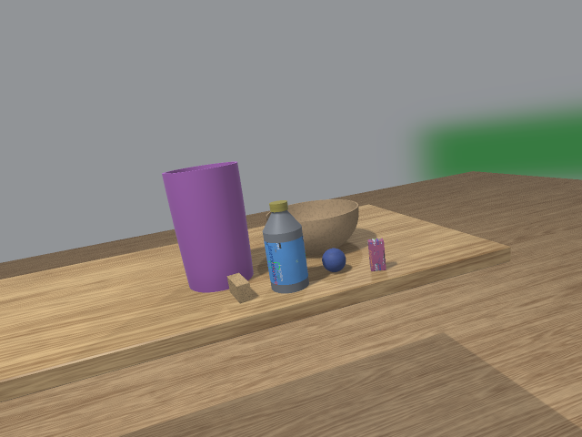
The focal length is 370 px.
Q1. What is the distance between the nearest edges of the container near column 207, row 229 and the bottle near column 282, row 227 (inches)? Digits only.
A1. 2.1

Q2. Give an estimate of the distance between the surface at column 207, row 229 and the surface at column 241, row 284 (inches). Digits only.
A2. 4.3

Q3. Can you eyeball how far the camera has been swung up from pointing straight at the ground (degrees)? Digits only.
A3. 77

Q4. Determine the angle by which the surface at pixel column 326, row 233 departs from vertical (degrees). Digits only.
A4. 15

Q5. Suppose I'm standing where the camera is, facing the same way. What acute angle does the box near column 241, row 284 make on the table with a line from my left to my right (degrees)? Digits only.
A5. 64

